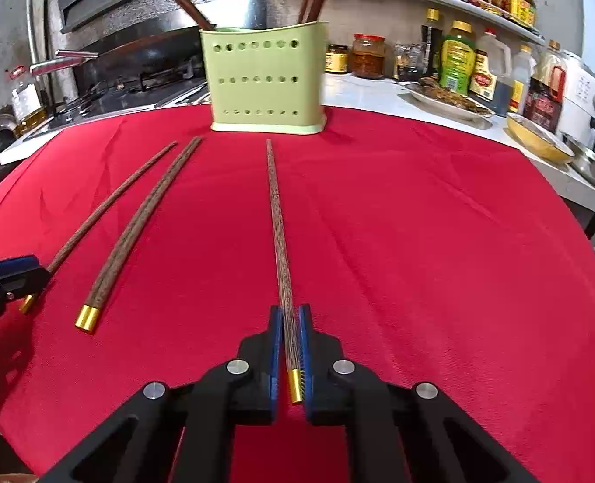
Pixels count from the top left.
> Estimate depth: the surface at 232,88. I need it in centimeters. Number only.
27.0
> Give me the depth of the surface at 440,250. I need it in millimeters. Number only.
169
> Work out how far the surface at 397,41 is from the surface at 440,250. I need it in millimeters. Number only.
738
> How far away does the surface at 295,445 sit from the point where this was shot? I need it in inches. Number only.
3.5
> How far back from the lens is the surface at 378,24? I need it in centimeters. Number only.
55.6
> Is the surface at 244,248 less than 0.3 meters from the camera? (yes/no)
yes
